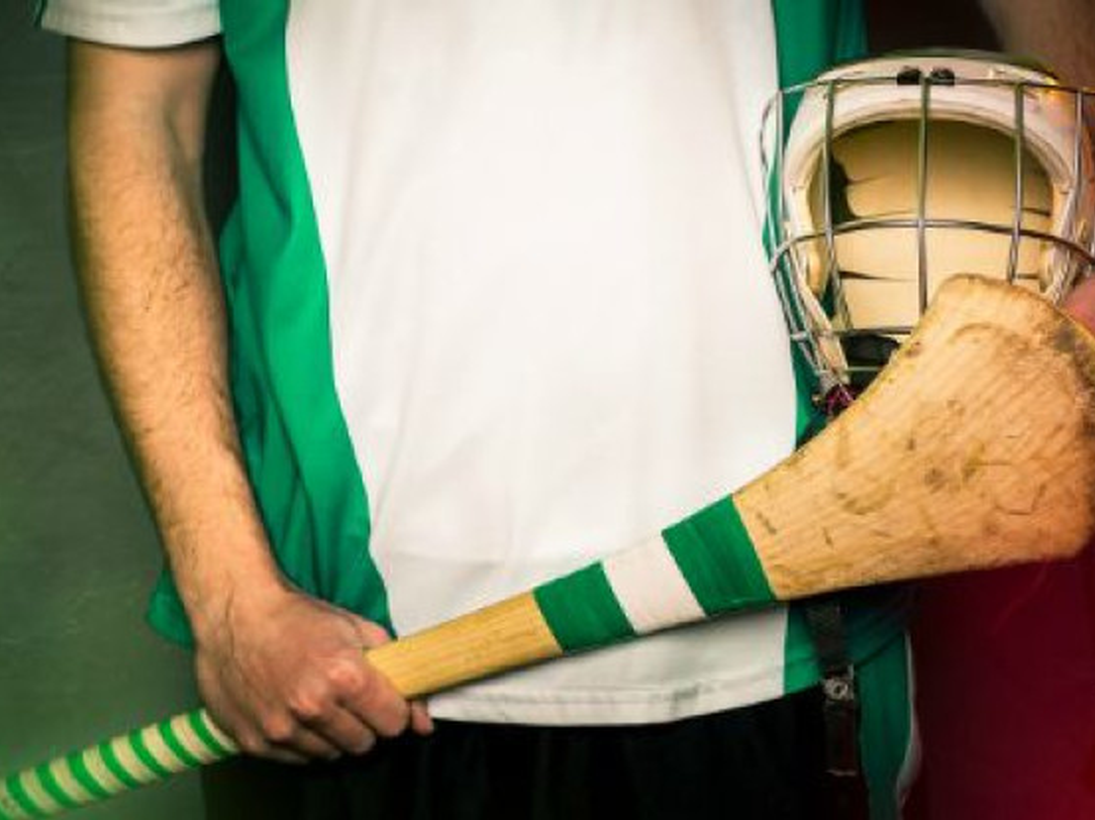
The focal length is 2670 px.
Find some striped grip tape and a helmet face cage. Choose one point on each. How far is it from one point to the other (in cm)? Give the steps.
Striped grip tape: at (658, 583), depth ≈ 142.4 cm
Helmet face cage: at (923, 195), depth ≈ 140.3 cm
Difference across the image ≈ 24.8 cm
Depth difference = 142.4 − 140.3 = 2.1 cm
Straight-line distance = √(difference across the image² + depth difference²) = √(24.8² + 2.1²) = 24.9 cm
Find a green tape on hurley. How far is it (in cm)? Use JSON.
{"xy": [719, 559], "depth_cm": 141.1}
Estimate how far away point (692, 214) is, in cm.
150.4
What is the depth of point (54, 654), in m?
1.736
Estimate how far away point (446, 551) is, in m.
1.508
